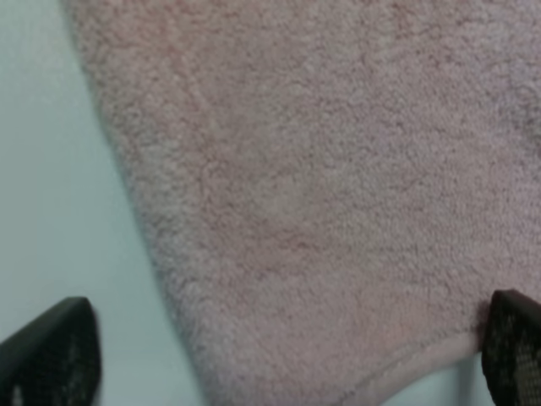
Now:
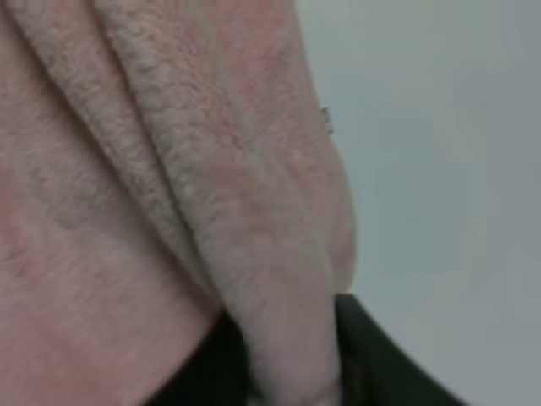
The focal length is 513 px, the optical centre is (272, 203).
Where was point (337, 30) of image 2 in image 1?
out of view
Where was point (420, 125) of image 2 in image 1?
out of view
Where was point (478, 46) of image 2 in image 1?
out of view
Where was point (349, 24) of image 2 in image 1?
out of view
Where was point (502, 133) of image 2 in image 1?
out of view
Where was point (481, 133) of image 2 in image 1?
out of view
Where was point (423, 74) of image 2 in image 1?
out of view
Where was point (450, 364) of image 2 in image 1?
out of view
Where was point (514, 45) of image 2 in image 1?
out of view
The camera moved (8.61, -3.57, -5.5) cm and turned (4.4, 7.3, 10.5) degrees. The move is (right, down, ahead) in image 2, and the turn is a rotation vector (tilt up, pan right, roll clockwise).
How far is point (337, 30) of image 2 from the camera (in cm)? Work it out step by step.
In image 1: out of view, so can't triangulate
Estimated depth ≈ 21.6 cm
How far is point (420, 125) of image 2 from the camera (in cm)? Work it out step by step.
In image 1: out of view, so can't triangulate
Estimated depth ≈ 23.3 cm
